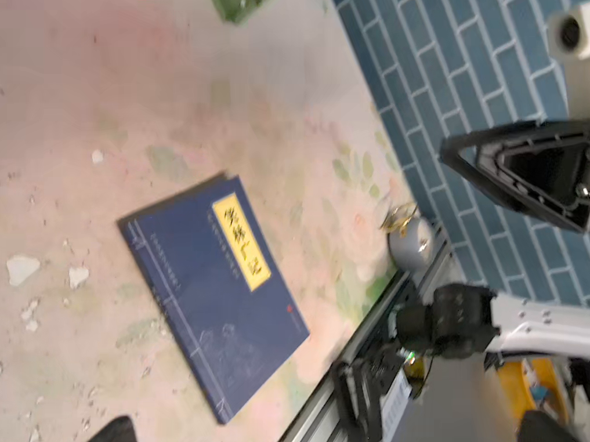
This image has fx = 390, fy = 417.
Q1. i wonder if the book seen at (196, 238) is wider than 260 millimeters
Return a boolean.
A1. False

Q2. Before I go further, how long is the book seen at (196, 238)? In millimeters, please. Reply in plain English.
A2. It's about 188 millimeters long.

